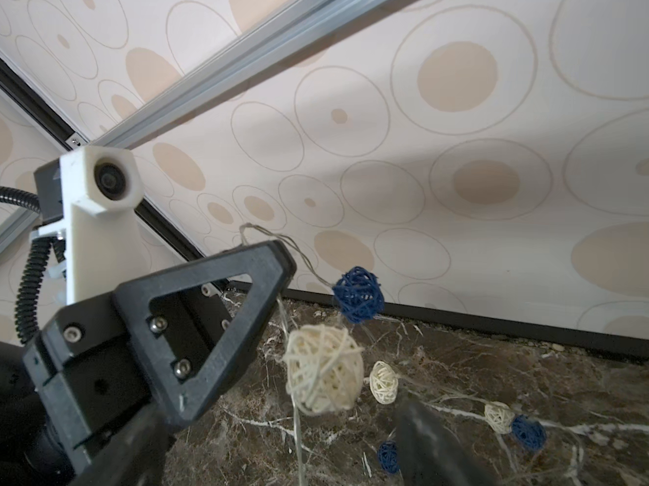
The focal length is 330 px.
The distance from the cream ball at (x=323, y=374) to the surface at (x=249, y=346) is 1.7 inches.
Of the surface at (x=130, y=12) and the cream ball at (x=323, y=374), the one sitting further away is the surface at (x=130, y=12).
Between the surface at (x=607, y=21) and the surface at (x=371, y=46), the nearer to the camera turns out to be the surface at (x=607, y=21).
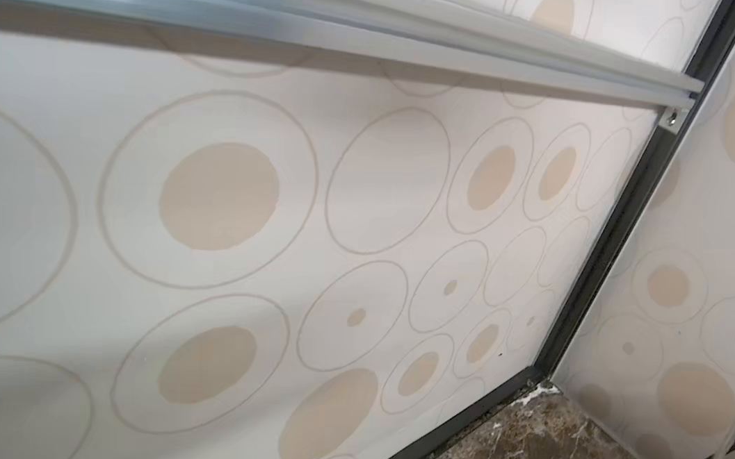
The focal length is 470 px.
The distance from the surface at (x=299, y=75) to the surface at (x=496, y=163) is 7.8 inches.
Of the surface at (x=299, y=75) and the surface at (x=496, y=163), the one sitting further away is the surface at (x=496, y=163).
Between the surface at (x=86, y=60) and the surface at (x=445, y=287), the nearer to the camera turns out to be the surface at (x=86, y=60).
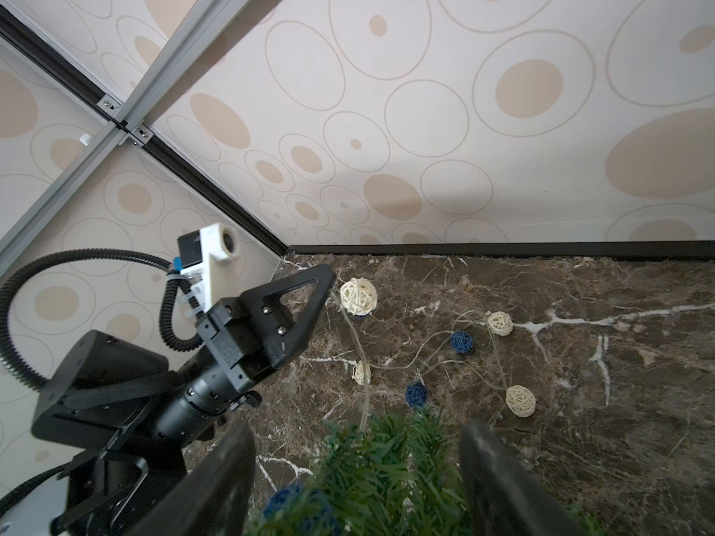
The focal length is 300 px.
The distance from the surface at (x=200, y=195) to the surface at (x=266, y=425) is 19.6 inches.
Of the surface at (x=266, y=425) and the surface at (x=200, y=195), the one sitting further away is the surface at (x=200, y=195).
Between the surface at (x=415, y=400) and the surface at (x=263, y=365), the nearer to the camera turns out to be the surface at (x=263, y=365).
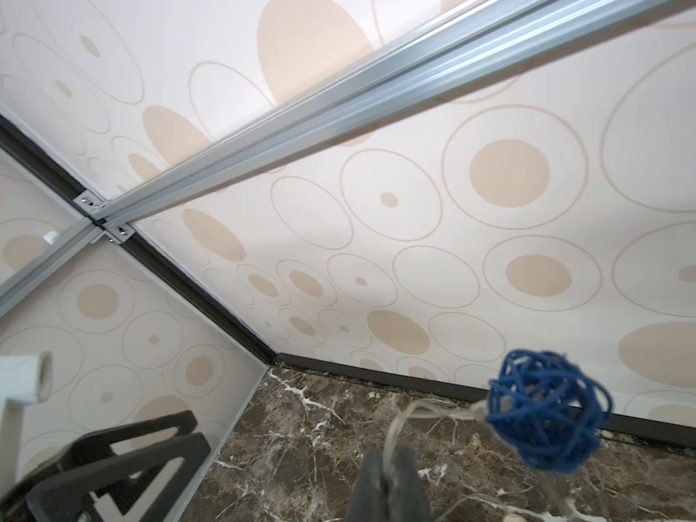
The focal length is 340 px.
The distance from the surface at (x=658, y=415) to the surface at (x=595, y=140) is 13.4 inches.
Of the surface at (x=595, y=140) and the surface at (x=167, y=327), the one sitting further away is the surface at (x=167, y=327).
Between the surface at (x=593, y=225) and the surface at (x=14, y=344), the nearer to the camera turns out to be the surface at (x=593, y=225).
